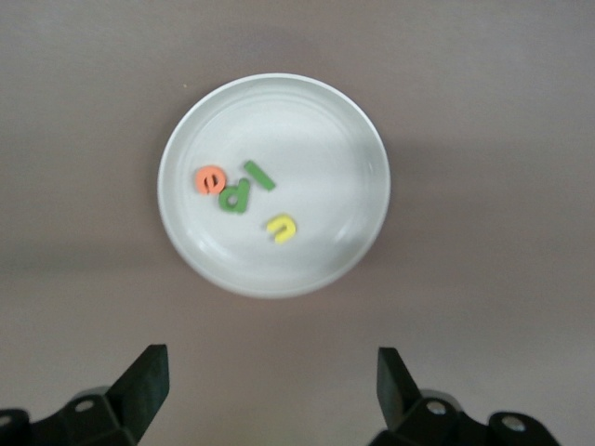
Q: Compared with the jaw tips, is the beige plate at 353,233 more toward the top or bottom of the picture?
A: Top
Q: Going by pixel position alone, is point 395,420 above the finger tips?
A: No
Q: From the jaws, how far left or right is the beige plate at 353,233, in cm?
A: 6.4 cm right
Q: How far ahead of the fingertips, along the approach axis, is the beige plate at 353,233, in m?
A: About 0.187 m
